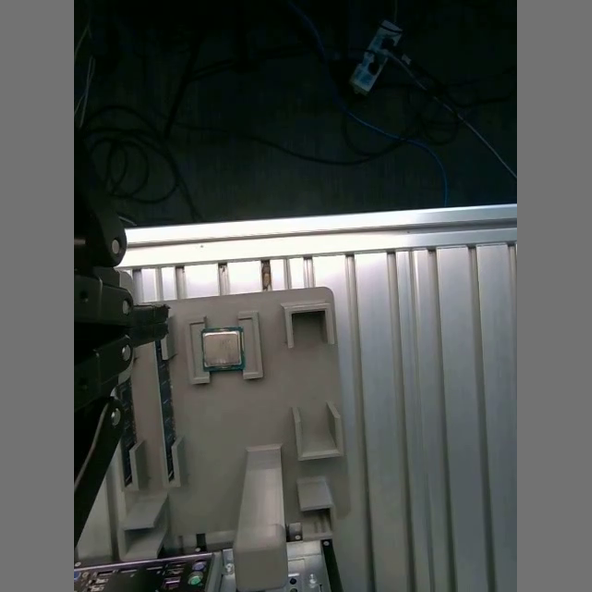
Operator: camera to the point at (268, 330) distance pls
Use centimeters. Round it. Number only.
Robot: 34
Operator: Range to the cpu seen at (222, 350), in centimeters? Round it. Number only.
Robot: 32
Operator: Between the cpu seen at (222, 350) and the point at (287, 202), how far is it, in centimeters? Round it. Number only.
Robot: 93
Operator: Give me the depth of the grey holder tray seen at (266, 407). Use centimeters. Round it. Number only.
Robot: 34
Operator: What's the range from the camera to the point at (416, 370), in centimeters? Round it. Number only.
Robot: 35
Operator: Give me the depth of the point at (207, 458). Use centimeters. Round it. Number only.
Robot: 34
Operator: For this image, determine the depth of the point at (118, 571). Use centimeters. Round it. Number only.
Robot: 32
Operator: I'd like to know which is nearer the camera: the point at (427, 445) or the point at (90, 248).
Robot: point at (90, 248)
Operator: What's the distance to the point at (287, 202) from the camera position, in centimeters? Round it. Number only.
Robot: 118
